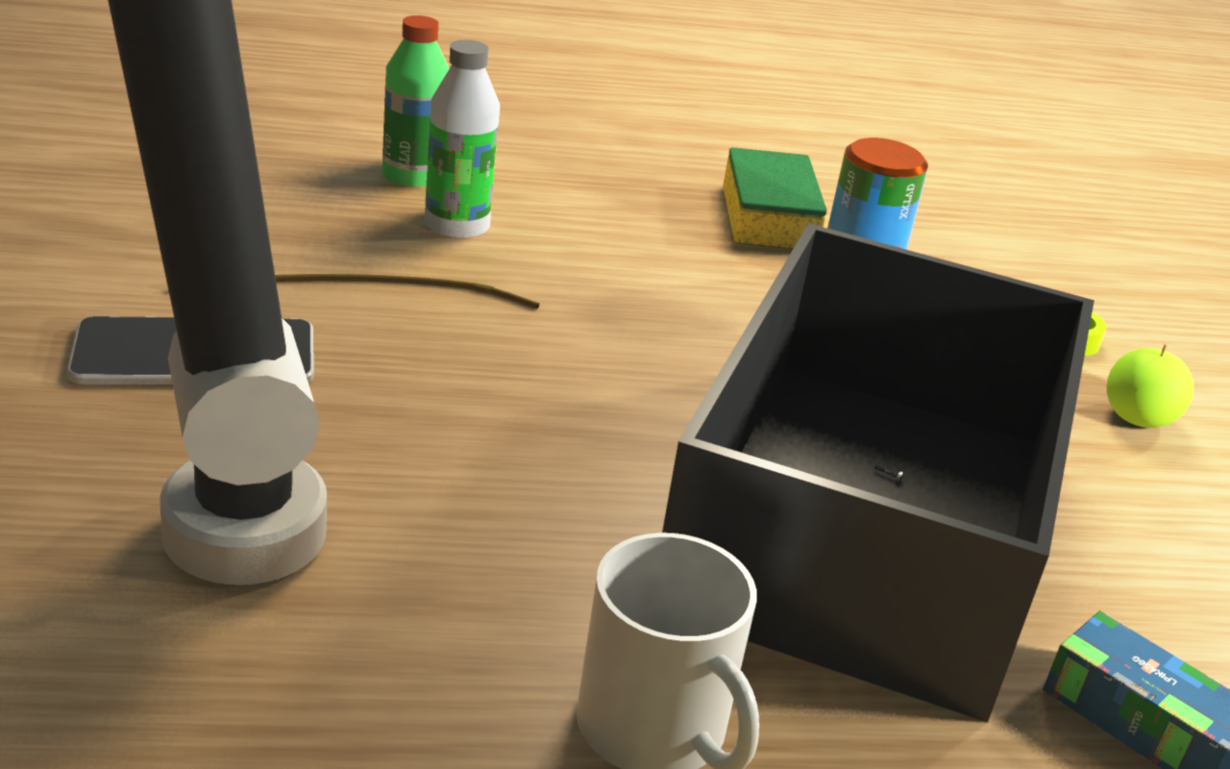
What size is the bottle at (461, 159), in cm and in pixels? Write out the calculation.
Physical size: about 16.0 cm
Endpoints: (457, 237), (469, 39)
Size in the image = sqrt((469 - 457)^2 + (237 - 39)^2) = 198 px
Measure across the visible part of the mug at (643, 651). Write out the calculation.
Physical size: about 8.0 cm
Endpoints: (585, 651), (744, 651)
Size in the image = 744 - 585 = 159 px
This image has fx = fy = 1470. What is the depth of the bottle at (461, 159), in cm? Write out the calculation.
Distance = focal length * physical size / size in the image = 1470 * 16.0 / 198 = 118.8 cm
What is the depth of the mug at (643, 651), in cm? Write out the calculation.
Distance = focal length * physical size / size in the image = 1470 * 8.0 / 159 = 74.0 cm
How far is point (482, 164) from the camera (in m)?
1.18
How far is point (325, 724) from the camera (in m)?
0.75
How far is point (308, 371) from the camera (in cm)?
100.2
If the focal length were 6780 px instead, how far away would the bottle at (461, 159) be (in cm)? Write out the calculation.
Distance = focal length * physical size / size in the image = 6780 * 16.0 / 198 = 547.9 cm
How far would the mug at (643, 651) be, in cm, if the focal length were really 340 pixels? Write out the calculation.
Distance = focal length * physical size / size in the image = 340 * 8.0 / 159 = 17.1 cm
